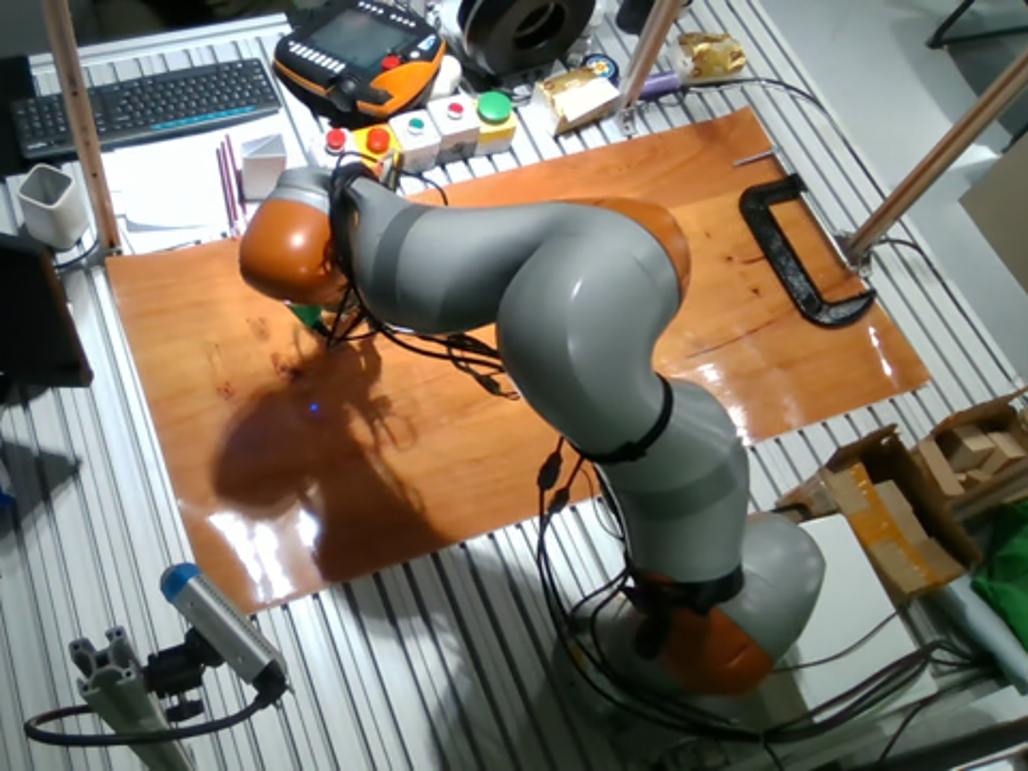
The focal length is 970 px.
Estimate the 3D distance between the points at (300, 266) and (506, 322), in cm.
30.7
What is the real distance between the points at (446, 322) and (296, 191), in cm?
26.7
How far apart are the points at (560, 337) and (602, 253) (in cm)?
8.7
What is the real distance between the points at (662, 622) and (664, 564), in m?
0.063
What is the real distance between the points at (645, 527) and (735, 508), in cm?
8.4
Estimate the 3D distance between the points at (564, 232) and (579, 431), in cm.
17.6
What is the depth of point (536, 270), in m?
0.843
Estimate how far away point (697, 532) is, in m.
0.912
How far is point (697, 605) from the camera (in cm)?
92.8
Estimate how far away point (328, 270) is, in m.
1.085
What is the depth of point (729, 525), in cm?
91.4
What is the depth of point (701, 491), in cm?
89.7
